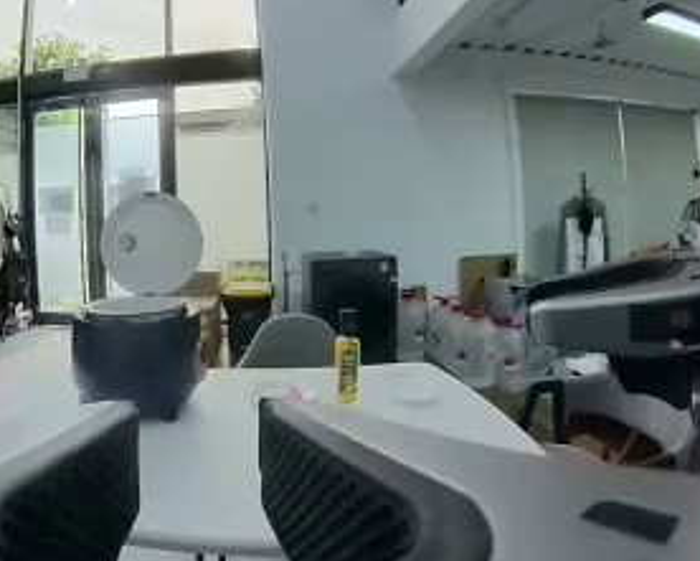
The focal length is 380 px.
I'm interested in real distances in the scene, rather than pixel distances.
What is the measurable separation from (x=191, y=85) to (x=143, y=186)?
1312 mm

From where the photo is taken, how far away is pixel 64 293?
3701 mm

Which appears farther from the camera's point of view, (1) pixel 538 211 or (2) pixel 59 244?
(1) pixel 538 211

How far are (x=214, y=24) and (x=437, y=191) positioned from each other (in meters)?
3.195

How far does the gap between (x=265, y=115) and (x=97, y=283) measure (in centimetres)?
274.2

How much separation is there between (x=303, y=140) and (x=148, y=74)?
1.971 m

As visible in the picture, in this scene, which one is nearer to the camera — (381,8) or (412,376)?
(412,376)

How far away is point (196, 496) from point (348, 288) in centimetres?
261.3

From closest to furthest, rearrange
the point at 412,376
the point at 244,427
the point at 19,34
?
the point at 244,427
the point at 412,376
the point at 19,34

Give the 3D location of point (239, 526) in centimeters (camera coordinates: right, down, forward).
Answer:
(-13.8, 37.4, 53.3)

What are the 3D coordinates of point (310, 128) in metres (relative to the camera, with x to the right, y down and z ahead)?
(-0.349, -1.589, 3.909)

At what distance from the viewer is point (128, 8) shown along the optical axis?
11.189 feet

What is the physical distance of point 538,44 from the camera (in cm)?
406.7

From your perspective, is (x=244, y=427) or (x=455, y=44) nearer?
(x=244, y=427)

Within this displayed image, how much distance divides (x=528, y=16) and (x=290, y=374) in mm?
4043

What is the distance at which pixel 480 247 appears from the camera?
14.901ft

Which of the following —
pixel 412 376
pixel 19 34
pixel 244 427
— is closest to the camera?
pixel 244 427

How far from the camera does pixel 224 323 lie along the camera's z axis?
3720mm

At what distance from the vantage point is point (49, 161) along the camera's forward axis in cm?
343.2

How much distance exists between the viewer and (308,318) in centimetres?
164.8

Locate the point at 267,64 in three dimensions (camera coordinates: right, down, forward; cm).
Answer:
(-76.0, -230.4, 370.7)

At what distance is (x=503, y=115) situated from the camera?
4.410m

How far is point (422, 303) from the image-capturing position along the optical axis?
156.49 inches
